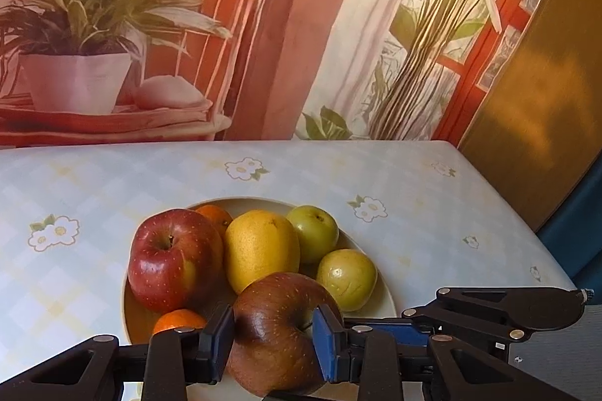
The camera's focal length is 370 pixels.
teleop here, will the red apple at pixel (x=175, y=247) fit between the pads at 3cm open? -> No.
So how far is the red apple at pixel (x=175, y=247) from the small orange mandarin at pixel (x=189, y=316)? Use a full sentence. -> The distance from the red apple at pixel (x=175, y=247) to the small orange mandarin at pixel (x=189, y=316) is 4.2cm.
